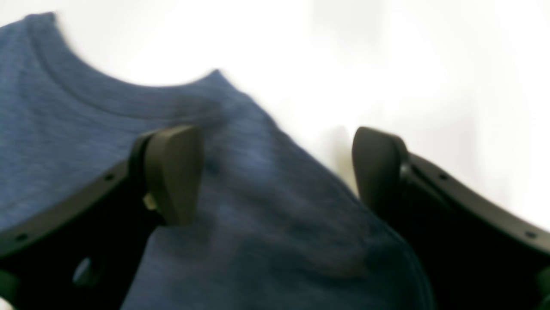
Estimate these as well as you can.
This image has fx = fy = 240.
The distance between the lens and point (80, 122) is 4.7 inches.
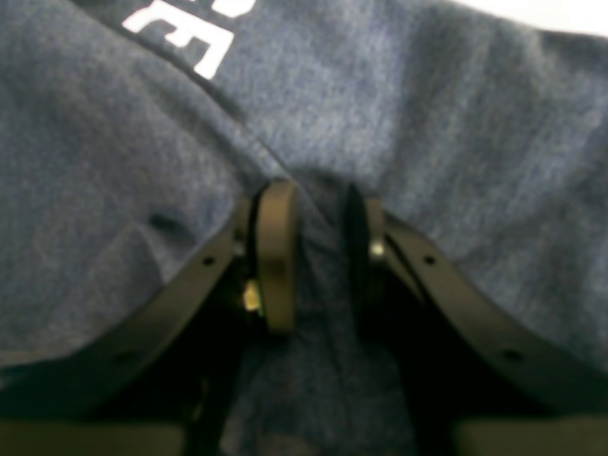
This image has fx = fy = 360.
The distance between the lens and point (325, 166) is 4.2 inches.
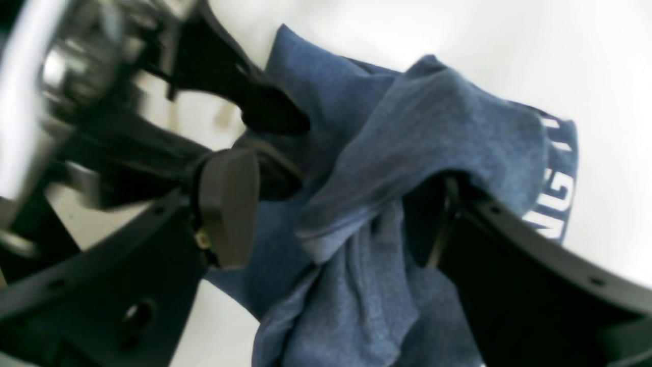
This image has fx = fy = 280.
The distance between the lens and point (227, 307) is 9.7 inches.
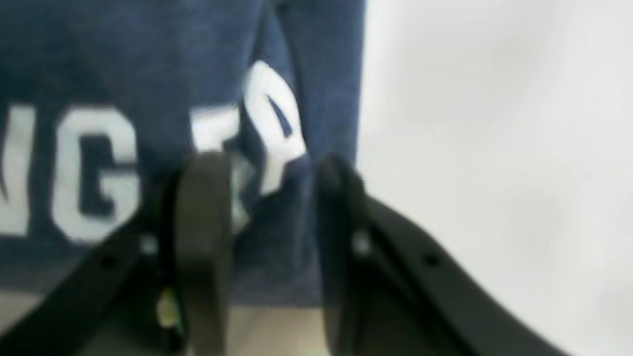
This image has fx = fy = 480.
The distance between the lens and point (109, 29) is 5.0 inches.
